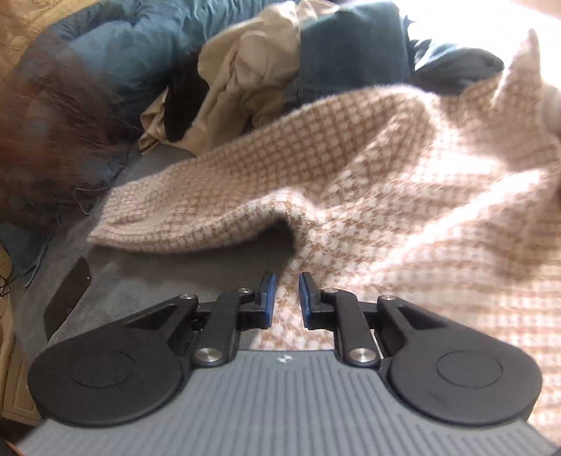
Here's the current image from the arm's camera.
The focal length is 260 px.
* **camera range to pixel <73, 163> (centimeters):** 40.4
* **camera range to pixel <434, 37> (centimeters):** 22.6
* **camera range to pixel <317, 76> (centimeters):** 27.0
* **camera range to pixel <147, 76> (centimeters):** 45.7
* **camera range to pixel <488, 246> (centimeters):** 13.4
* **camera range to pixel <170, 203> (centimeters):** 30.6
